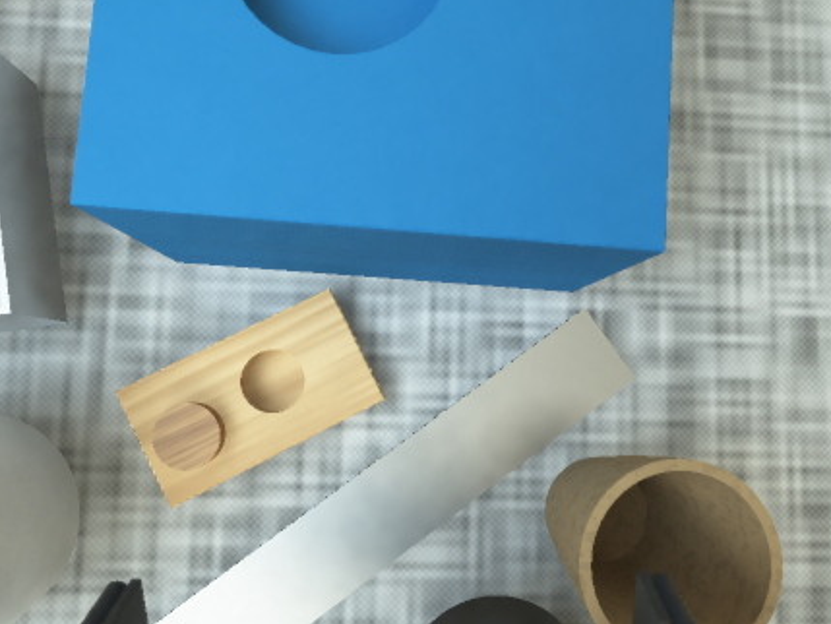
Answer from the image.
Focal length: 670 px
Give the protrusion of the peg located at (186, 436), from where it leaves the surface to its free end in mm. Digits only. 7
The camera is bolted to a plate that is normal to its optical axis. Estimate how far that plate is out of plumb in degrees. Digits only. 84
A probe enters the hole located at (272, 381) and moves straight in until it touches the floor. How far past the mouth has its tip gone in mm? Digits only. 9
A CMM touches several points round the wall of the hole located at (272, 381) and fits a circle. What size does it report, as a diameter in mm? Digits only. 21
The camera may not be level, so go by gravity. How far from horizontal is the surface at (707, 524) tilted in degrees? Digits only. 84
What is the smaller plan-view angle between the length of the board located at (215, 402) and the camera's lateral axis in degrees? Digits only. 27
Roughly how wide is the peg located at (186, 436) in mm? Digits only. 21
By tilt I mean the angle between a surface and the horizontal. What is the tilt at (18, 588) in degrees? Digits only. 85
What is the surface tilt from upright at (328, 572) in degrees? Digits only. 90
